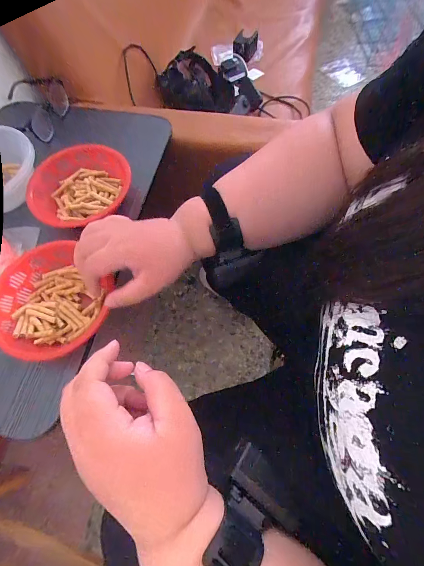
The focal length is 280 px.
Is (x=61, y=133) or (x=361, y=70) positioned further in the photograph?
(x=361, y=70)

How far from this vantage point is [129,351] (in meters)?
0.830

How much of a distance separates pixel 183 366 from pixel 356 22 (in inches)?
100.48

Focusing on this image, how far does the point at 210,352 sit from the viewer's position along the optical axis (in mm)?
859

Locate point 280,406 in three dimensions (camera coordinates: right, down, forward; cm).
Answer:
(10.9, 19.6, 44.1)

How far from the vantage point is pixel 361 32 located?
1.916 m

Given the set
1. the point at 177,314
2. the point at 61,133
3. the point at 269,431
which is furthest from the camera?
the point at 177,314

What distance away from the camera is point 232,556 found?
0.628 ft

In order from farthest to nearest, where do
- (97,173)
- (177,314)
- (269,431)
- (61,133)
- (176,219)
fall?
(177,314)
(61,133)
(97,173)
(269,431)
(176,219)

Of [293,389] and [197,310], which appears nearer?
[293,389]

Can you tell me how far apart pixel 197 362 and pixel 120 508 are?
648 millimetres

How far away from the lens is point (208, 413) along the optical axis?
0.433m

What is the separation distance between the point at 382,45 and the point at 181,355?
8.808 feet

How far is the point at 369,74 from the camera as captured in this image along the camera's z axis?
6.479 ft

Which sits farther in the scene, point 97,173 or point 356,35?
point 356,35

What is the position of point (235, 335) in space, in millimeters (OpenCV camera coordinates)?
(75, 166, 874)

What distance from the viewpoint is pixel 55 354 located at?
33.5 centimetres

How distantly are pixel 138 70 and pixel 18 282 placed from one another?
77.6 cm

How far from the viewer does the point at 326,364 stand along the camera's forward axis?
221 mm

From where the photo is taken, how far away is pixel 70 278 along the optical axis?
0.408m

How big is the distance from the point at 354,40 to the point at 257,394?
2506 mm

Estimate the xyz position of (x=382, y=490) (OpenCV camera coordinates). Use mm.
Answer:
(95, 115, 154)

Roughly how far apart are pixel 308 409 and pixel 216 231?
0.312 m
